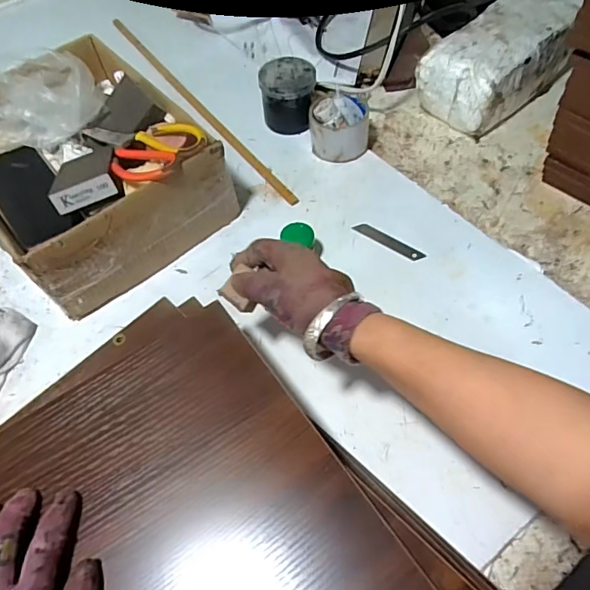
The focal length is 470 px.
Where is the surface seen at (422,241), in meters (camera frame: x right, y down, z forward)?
(0.160, -0.067, 0.597)

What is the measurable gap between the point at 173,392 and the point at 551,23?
28.95 inches

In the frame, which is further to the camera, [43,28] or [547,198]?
[43,28]

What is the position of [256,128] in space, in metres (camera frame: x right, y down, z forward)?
(-0.061, -0.262, 0.745)

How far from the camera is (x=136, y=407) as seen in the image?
0.406 meters

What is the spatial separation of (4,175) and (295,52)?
48.6 centimetres

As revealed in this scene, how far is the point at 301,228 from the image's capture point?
559 mm

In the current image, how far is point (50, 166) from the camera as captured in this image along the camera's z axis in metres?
0.596

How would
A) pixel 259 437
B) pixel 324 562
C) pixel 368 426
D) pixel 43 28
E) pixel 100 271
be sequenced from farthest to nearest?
pixel 43 28 → pixel 100 271 → pixel 368 426 → pixel 259 437 → pixel 324 562

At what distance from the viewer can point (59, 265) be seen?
0.483 meters

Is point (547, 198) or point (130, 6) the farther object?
point (130, 6)

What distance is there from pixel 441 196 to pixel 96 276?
460mm

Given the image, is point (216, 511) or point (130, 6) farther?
point (130, 6)

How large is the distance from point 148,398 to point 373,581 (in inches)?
8.91

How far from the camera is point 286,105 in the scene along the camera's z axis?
0.681 meters

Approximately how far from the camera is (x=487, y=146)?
710 millimetres

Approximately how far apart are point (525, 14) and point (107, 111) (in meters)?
0.613

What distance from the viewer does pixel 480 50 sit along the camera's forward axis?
66.1cm

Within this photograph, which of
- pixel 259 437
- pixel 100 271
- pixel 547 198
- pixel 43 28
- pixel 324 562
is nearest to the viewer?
pixel 324 562

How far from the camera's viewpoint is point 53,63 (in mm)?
628

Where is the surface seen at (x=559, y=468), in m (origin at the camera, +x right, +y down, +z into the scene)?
(0.151, 0.099, 0.270)

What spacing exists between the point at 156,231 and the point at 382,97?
0.466 metres

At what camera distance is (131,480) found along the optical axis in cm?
37.3
